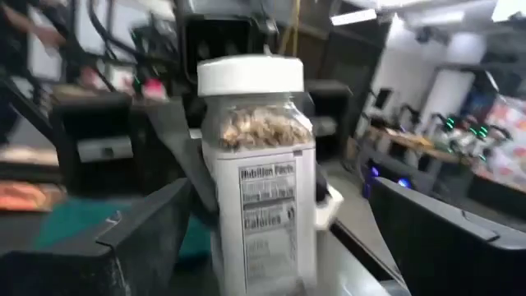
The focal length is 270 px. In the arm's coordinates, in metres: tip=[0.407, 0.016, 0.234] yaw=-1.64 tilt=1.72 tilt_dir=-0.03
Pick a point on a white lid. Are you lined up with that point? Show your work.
White lid: pixel (242, 74)
Going straight down, the gripper lands at: (287, 192)
Offset right in the picture: about -0.028 m
Offset up in the picture: about -0.002 m
Picture right, in the arm's axes = (cos(yaw), sin(yaw)) = (cos(-1.64), sin(-1.64)) = (-0.069, -0.998)
Picture up, in the arm's axes = (-sin(yaw), cos(yaw)) = (0.998, -0.069)
Move = offset right * picture right + offset up * picture up = -0.028 * (-0.069, -0.998) + (-0.002) * (0.998, -0.069) = (0.000, 0.028) m
Target = tip + move = (0.407, 0.016) + (0.000, 0.028) = (0.407, 0.044) m
Length of the move = sqrt(0.000^2 + 0.028^2) = 0.028 m
Lined up (within 0.02 m)? 0.028 >= 0.02, so no
